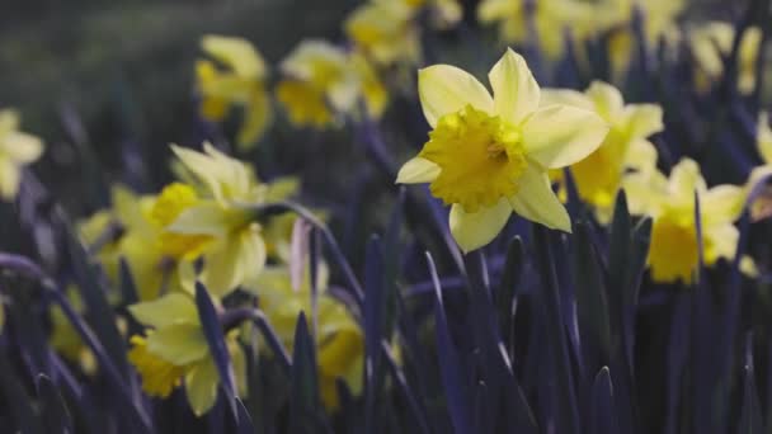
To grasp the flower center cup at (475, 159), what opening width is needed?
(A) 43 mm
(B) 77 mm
(A)

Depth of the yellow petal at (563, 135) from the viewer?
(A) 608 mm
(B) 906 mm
(A)

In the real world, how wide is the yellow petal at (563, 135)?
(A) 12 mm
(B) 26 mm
(B)

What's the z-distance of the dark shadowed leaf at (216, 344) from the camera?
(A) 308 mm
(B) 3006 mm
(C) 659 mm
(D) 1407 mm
(C)

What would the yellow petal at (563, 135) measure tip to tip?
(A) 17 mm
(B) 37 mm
(B)

